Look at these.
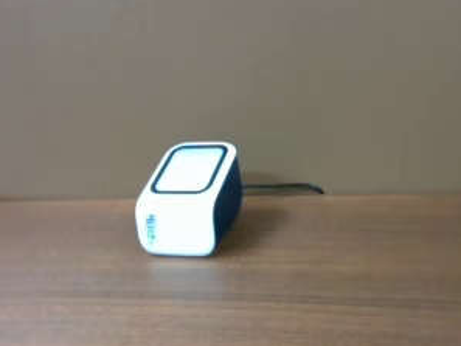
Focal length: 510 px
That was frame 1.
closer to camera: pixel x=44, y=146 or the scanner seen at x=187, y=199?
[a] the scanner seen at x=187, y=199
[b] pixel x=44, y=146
a

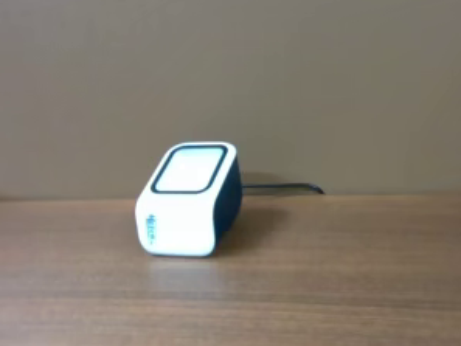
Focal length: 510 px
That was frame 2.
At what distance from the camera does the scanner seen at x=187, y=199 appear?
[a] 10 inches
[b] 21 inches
b

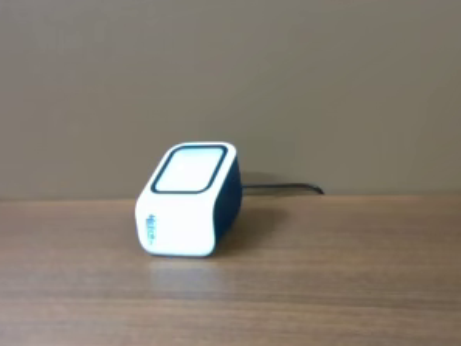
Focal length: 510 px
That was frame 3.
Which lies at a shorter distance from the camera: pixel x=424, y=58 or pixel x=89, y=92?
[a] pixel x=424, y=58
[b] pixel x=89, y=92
a

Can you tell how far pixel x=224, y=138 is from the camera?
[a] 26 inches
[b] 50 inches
a

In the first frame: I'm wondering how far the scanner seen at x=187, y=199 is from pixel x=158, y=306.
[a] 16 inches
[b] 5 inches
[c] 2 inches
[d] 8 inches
b

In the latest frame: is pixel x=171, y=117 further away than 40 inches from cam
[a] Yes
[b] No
b

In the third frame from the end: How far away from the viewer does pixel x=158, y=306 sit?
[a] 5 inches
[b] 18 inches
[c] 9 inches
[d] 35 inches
b

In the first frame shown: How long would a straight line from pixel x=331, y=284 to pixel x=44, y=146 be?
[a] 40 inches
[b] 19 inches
b

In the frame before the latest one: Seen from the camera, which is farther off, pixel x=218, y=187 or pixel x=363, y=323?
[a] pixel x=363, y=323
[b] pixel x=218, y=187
b

